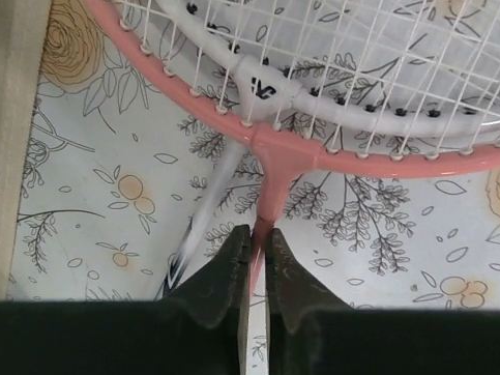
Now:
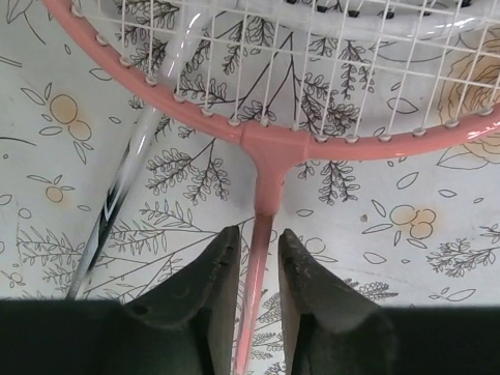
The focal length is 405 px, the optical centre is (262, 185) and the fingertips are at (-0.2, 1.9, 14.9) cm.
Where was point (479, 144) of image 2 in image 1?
out of view
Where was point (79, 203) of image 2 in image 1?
[142, 267]
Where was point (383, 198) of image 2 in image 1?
[433, 270]
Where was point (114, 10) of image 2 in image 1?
[177, 106]
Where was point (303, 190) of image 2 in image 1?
[354, 261]
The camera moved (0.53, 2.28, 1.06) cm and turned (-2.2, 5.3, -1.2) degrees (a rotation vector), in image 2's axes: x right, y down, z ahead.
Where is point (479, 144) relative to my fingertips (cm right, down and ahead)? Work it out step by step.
In image 1: out of view, so can't triangulate
Depth by eye ≈ 13.4 cm
Right of the camera = (x − centre x) × depth / focal length = (479 − 262) × 13.4 / 405 = 7.2 cm
Down from the camera = (y − centre y) × depth / focal length = (144 − 185) × 13.4 / 405 = -1.4 cm
From the fingertips = (right, down, depth) − fingertips = (7.2, -1.4, 13.4) − (-0.2, 1.9, 14.9) = (7.4, -3.3, -1.5) cm
Is that point where the fingertips would close? no
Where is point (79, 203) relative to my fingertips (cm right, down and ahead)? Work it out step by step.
In image 1: (142, 267)
Lens distortion: small
With the camera's turn undone = (142, 267) rotated by (2.2, -5.3, 1.2) degrees = (99, 250)
Shift in y = 250 − 203 = 47 px
Pixels from centre = 250 − 185 = 65 px
Depth = (focal length × move down − pixels from centre × move ahead) / shift = (405 × 2.28 − 65 × 1.06) / 47 = (923.4 − 68.9) / 47 = 854.5 / 47 = 18.2 cm
Right of the camera = (x − centre x) × depth / focal length = (79 − 262) × 18.2 / 405 = -8.2 cm
Down from the camera = (y − centre y) × depth / focal length = (203 − 185) × 18.2 / 405 = 0.8 cm
From the fingertips = (right, down, depth) − fingertips = (-8.2, 0.8, 18.2) − (-0.2, 1.9, 14.9) = (-8.0, -1.1, 3.3) cm
Is that point where the fingertips would close? no
